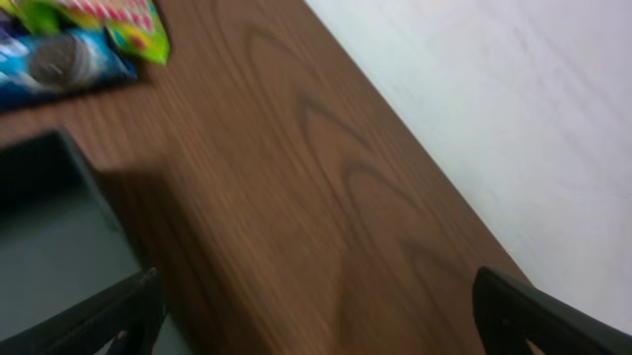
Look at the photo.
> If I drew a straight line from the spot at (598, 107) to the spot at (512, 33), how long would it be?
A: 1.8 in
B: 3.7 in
B
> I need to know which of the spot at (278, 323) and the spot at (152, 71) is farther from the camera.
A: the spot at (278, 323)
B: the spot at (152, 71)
B
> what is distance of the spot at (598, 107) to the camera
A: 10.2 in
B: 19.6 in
A
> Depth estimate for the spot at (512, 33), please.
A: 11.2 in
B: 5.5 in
A
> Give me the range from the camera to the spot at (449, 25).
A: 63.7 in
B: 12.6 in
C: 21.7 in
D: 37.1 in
B
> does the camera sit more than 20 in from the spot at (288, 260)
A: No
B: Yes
A
